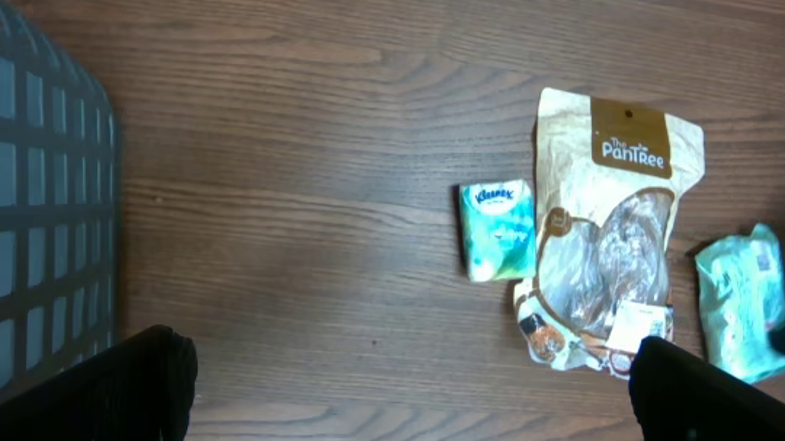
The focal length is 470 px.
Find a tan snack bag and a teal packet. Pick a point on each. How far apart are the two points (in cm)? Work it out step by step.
Tan snack bag: pixel (620, 162), depth ≈ 37.9 cm
Teal packet: pixel (740, 267), depth ≈ 40.0 cm
Offset in the image plane ≈ 14.4 cm
Depth offset = 40.0 − 37.9 = 2.1 cm
Distance = √(offset in the image plane² + depth offset²) = √(14.4² + 2.1²) = 14.6 cm
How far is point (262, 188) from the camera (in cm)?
36.7
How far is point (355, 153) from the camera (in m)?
0.378
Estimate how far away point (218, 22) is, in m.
0.366
